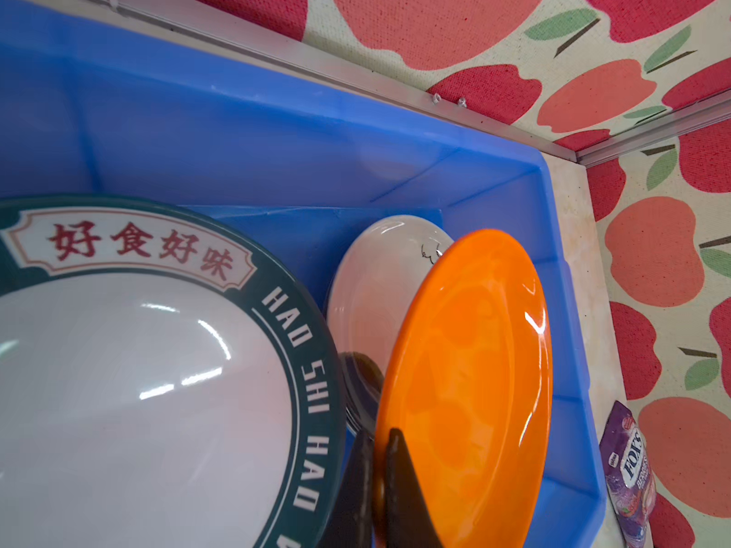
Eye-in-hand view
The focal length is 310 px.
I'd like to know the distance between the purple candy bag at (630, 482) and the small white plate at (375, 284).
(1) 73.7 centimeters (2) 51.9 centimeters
(2)
